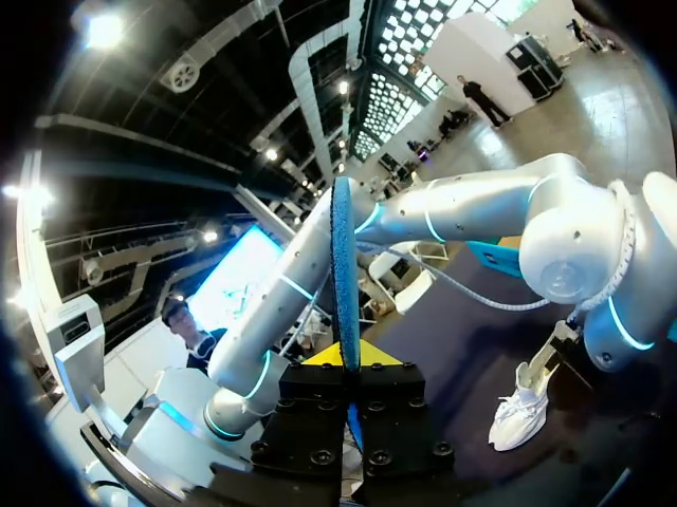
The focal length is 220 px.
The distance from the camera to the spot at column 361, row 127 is 7.05 m.
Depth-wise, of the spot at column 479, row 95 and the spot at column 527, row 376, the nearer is the spot at column 527, row 376.
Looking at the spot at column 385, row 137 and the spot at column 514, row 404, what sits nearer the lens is the spot at column 514, row 404.
